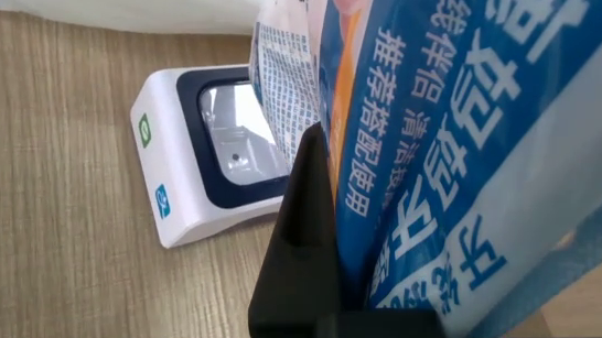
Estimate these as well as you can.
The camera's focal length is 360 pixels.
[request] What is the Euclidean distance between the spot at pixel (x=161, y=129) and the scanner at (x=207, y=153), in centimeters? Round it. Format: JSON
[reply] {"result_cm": 3}
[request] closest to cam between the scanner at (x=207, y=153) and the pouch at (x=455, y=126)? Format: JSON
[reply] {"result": "pouch"}
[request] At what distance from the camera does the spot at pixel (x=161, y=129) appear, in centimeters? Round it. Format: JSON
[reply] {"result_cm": 20}
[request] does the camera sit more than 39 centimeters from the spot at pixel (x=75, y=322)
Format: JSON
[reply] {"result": false}
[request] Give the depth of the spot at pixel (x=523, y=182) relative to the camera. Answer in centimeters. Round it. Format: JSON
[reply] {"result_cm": 5}
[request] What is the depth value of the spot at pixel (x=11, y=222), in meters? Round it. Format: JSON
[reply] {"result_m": 0.19}
